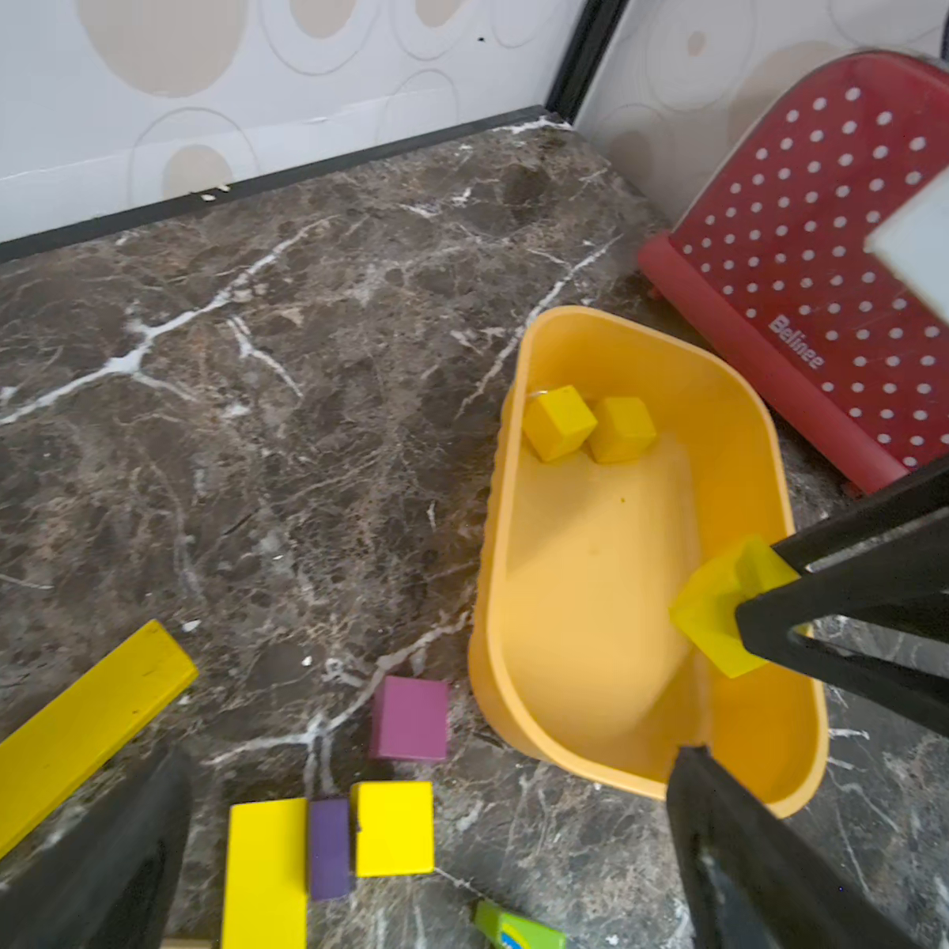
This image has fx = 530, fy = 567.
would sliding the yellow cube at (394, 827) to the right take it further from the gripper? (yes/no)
no

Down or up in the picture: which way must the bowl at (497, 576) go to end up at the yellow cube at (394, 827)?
down

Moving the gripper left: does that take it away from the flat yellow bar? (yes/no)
no

